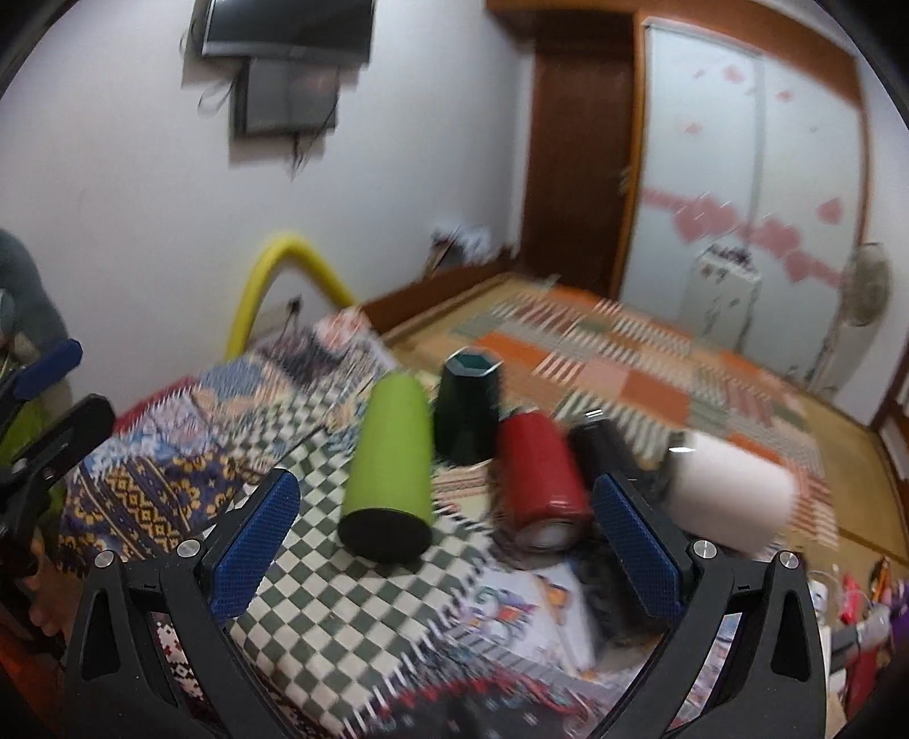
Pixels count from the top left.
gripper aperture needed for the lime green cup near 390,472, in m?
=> 0.058 meters.
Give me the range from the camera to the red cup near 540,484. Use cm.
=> 22.9 centimeters.
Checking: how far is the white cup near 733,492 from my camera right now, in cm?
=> 19.2 centimeters.
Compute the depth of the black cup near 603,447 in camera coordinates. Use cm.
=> 25.9 centimeters.
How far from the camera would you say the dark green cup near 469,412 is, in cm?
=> 30.1 centimeters.
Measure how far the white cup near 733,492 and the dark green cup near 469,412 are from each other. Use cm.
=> 23.7 centimeters.
